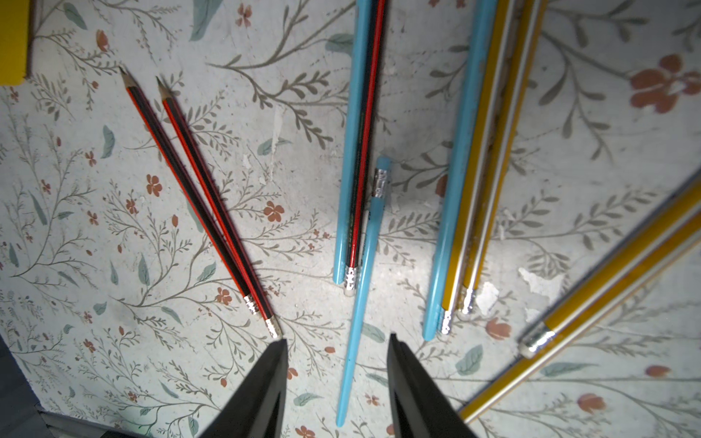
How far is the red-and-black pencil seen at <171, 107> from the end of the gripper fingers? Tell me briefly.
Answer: Around 0.168 metres to the red-and-black pencil seen at <171, 107>.
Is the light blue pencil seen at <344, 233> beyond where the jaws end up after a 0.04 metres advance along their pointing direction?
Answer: yes
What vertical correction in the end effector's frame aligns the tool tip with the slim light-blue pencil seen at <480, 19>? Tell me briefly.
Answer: Move the gripper 0.109 metres up.
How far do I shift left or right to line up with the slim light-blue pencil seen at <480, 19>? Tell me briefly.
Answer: Estimate: 0.055 metres to the right.
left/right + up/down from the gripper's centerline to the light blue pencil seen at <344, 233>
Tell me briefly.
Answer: Go 0.001 metres to the right and 0.016 metres up.
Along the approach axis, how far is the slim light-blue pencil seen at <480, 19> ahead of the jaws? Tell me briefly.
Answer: That'd be 0.058 metres.
